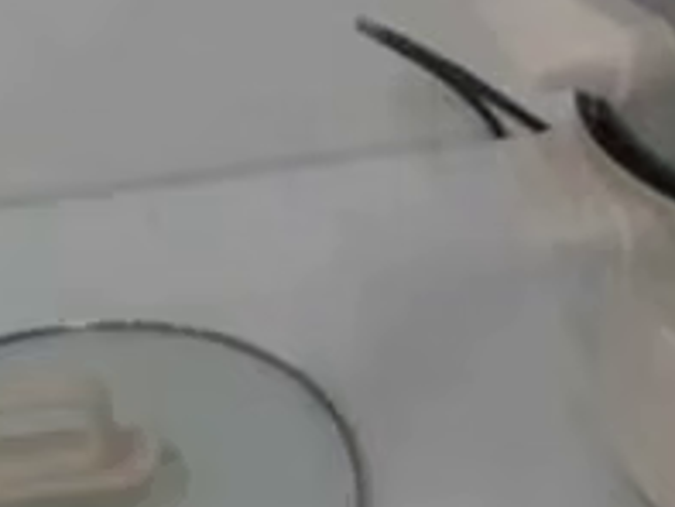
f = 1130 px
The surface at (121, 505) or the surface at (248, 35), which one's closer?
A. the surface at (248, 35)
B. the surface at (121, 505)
B.
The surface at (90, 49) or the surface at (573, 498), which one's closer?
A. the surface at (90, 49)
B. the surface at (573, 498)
B.
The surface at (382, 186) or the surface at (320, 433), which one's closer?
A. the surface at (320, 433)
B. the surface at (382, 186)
A.
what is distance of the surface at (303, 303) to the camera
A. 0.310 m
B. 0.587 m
B.
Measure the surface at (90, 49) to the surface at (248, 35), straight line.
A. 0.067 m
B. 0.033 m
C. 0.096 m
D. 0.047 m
C.
